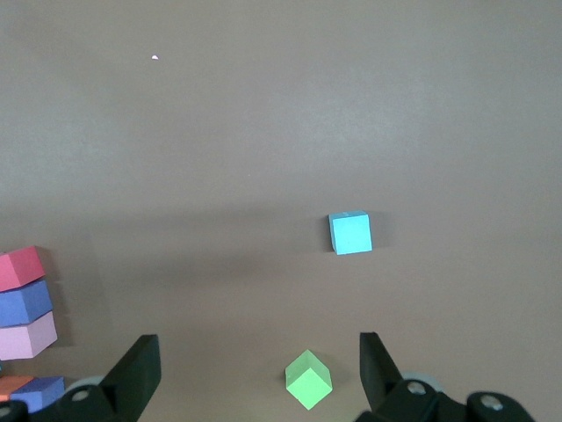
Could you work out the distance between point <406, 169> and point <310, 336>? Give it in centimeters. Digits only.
35.5

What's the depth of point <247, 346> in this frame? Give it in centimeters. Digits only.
65.2

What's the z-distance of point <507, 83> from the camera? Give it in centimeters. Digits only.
56.9

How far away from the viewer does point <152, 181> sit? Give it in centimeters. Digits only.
61.1

